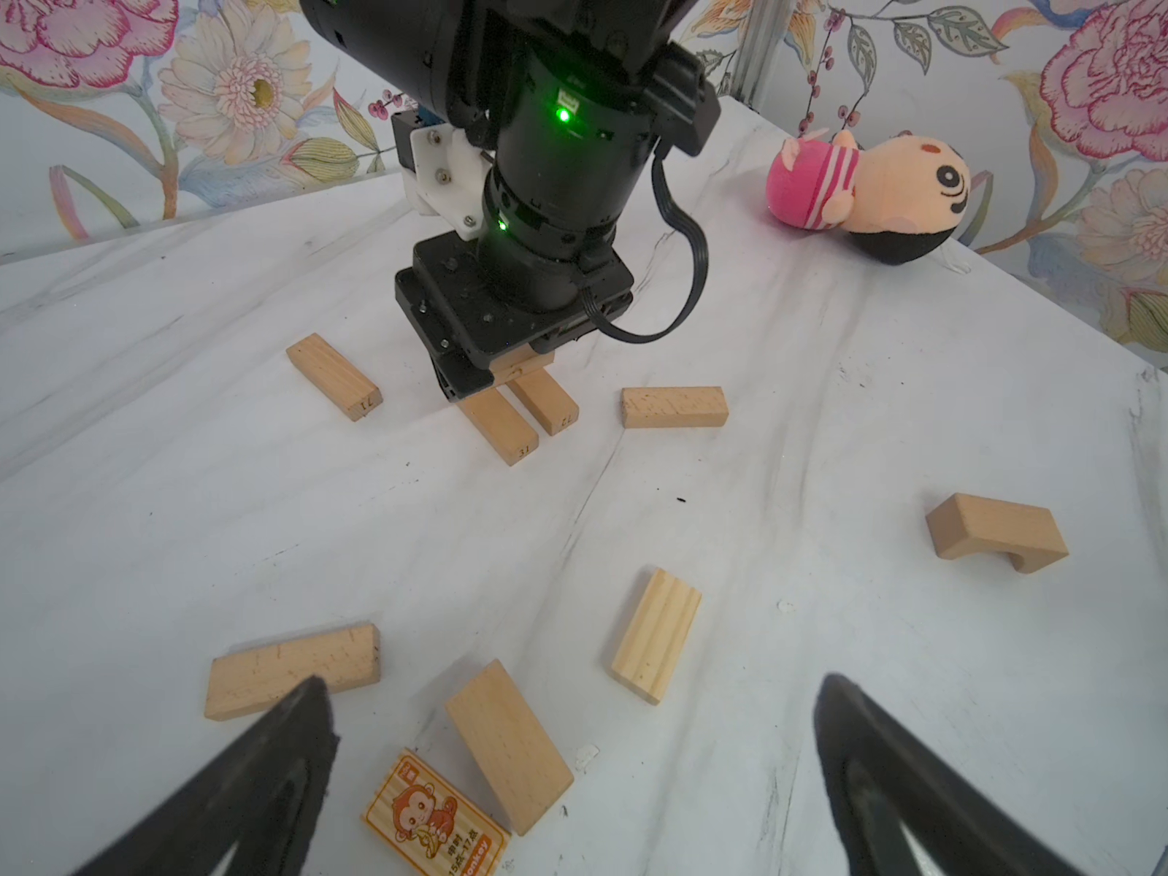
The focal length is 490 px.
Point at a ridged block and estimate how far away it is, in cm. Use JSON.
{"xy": [656, 633], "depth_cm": 26.3}
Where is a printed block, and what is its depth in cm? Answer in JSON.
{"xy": [434, 823], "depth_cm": 21.0}
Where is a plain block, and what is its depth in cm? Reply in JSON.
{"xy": [508, 748], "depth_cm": 21.5}
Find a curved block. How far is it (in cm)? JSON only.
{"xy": [996, 531], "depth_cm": 29.5}
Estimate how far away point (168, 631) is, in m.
0.259
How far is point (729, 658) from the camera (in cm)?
27.2
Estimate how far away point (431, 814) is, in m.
0.212
